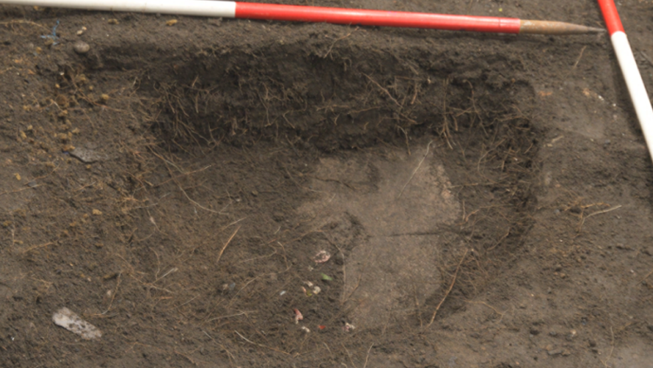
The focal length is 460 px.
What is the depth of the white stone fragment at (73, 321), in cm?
190.6
